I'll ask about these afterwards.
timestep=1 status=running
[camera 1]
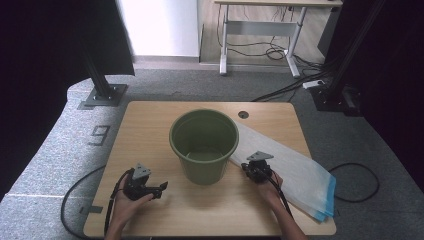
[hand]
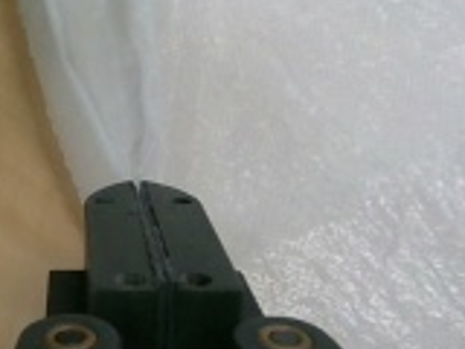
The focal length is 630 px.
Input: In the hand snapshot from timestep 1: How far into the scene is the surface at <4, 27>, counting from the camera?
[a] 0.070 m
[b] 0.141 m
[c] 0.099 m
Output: [b] 0.141 m
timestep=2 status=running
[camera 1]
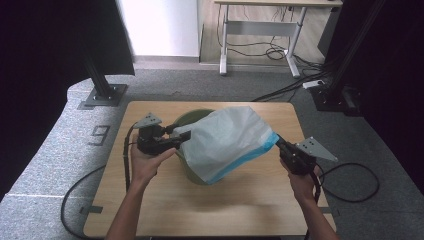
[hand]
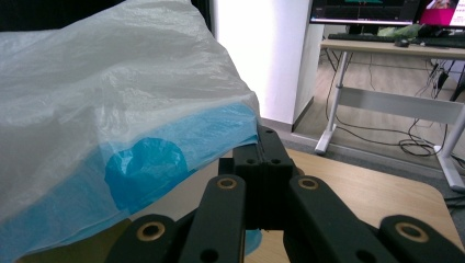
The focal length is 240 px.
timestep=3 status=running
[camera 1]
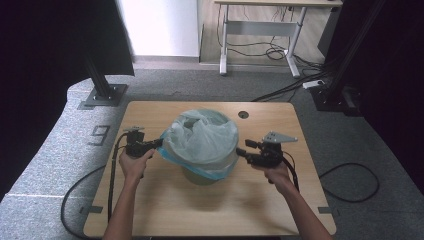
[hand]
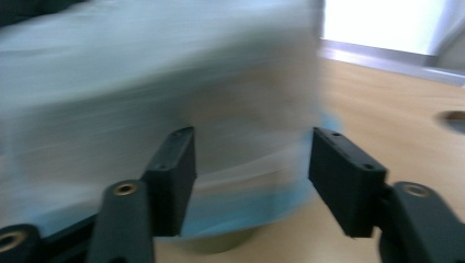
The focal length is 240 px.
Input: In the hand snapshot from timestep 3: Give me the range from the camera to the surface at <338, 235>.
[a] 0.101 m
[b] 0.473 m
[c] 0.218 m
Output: [c] 0.218 m
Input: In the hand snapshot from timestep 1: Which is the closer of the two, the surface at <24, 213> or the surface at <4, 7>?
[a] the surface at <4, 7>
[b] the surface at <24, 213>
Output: [b] the surface at <24, 213>
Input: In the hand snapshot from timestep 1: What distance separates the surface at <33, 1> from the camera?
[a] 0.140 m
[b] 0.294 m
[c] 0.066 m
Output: [a] 0.140 m
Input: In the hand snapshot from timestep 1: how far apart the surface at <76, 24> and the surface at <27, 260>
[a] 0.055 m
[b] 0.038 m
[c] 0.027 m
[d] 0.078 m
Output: [a] 0.055 m
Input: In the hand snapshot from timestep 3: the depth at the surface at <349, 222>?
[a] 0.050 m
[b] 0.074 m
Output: [b] 0.074 m
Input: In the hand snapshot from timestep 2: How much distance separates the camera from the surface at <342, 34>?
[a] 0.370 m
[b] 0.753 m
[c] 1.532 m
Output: [c] 1.532 m
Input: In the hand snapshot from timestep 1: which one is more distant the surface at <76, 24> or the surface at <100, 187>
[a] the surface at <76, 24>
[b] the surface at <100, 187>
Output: [a] the surface at <76, 24>
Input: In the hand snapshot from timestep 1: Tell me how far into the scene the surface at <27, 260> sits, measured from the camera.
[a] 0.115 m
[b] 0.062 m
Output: [a] 0.115 m
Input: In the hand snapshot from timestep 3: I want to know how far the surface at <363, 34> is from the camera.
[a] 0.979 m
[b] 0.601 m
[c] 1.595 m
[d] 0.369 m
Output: [c] 1.595 m
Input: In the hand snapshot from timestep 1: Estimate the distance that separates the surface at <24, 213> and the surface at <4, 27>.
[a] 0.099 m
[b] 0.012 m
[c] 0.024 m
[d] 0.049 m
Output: [d] 0.049 m
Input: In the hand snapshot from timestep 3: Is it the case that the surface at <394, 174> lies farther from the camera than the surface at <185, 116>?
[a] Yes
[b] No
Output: [a] Yes
